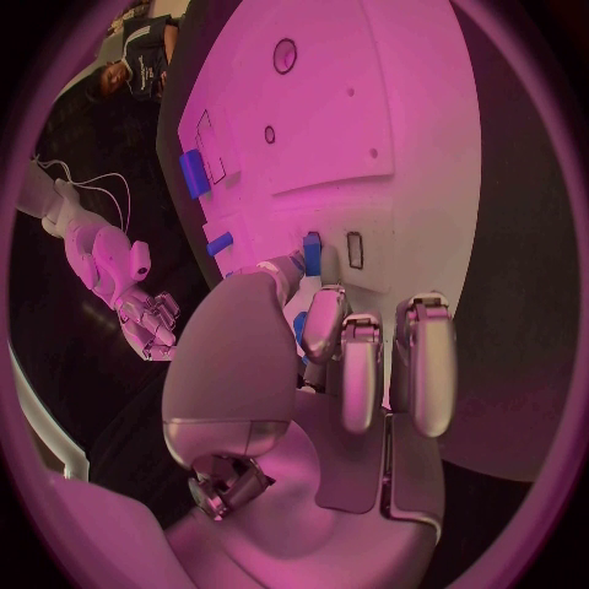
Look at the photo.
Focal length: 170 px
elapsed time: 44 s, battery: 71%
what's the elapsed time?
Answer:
44 s
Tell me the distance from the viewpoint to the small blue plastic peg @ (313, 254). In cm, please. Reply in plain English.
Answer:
Its depth is about 12.7 centimetres.
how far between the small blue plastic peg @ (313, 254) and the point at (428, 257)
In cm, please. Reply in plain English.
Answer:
The distance is about 8.3 centimetres.
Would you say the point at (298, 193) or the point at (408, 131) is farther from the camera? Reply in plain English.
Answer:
The point at (298, 193), it's more distant.
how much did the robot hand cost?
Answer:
can't tell from the photo
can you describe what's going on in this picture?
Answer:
a metallic robot hand reaches over a pale, pink-lit table with blue pieces and dark outlined shapes on it, while another robot arm and a person are off to the left.
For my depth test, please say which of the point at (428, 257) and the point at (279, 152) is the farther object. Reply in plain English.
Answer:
The point at (279, 152), it's more distant.
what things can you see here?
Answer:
robot hands, blue blocks, a table, a person
